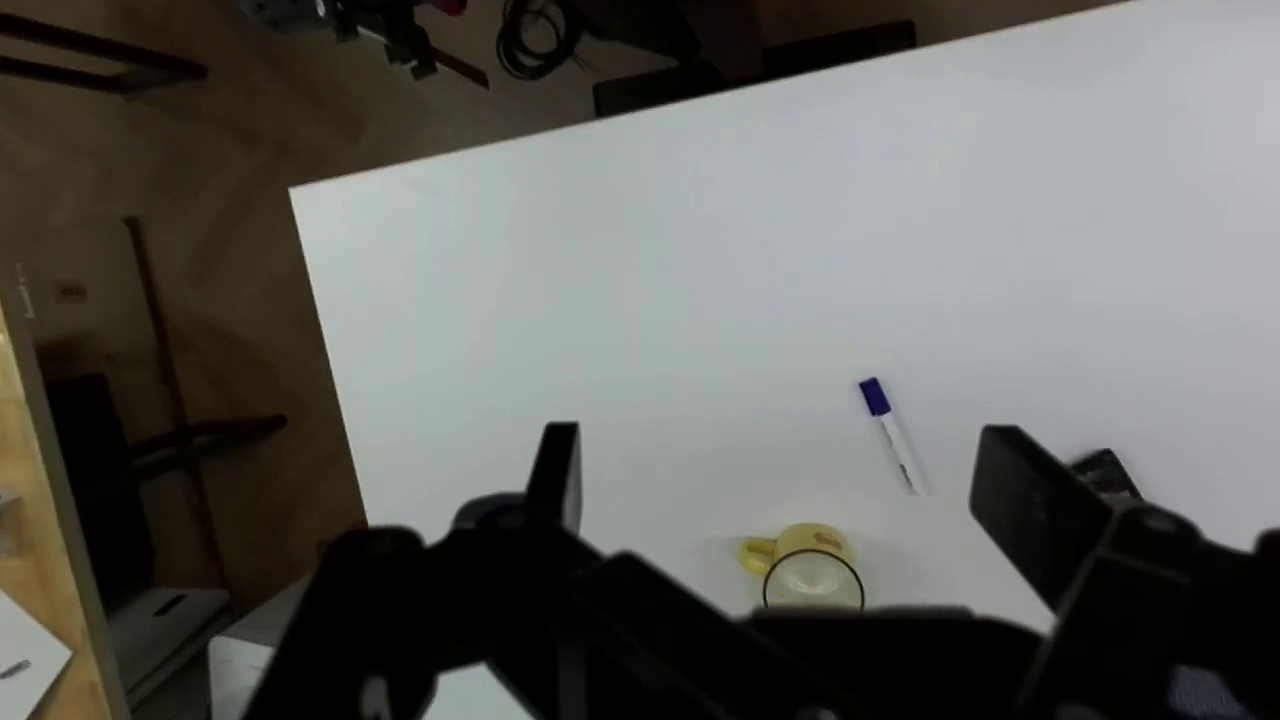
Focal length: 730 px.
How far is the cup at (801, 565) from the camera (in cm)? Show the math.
True size: about 11.2 cm
Endpoints: (741, 564), (854, 566)
Apparent size = sqrt((854 - 741)^2 + (566 - 564)^2) = 113 px
Depth = focal length * true size / apparent size = 730 * 11.2 / 113 = 72.4 cm
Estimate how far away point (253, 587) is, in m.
2.01
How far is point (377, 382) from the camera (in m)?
0.87
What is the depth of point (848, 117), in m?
0.71
